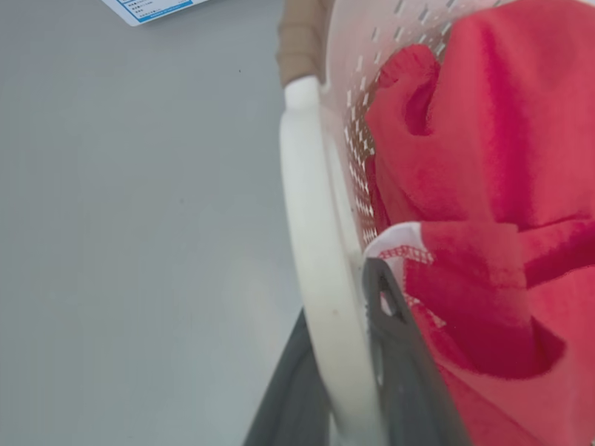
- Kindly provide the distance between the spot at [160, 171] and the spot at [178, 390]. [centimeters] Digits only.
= 25.2
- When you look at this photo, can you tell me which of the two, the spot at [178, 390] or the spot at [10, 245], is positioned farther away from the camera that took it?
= spot at [10, 245]
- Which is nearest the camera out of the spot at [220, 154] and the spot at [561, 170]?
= spot at [561, 170]
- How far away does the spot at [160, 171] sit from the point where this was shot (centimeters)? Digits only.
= 46.5
